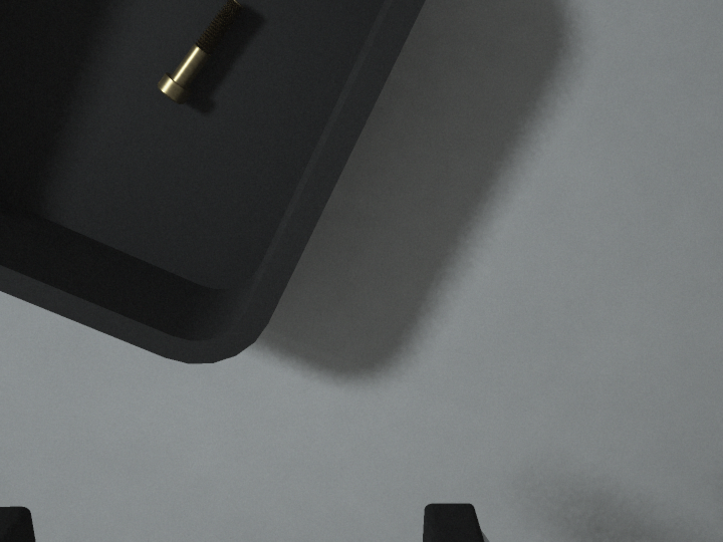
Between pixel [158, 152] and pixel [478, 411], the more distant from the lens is pixel [478, 411].
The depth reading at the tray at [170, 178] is 21.3 centimetres.
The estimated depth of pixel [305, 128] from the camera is 21.1 centimetres.
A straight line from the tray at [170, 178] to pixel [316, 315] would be 6.8 centimetres long.
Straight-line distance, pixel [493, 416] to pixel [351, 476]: 5.9 centimetres.
